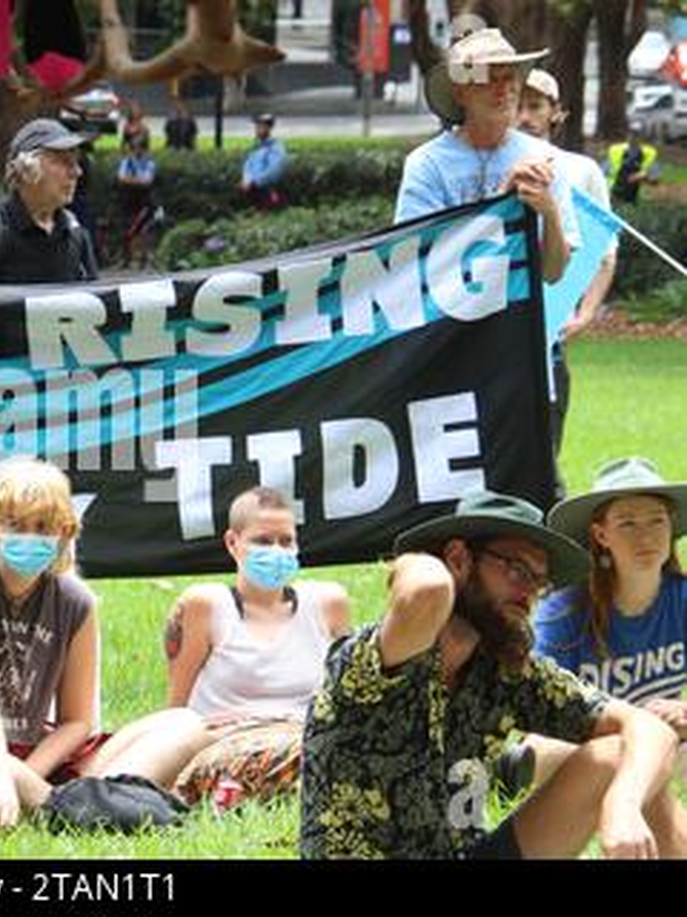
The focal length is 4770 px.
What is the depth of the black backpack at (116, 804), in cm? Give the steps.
Opposite edges: (45, 803), (186, 809)
Actual span: about 35.9 cm
Span in the image = sqrt((186 - 45)^2 + (809 - 803)^2) = 141 px
Distance from the camera = focal length * actual span / span in the image = 4770 * 35.9 / 141 = 1214.5 cm
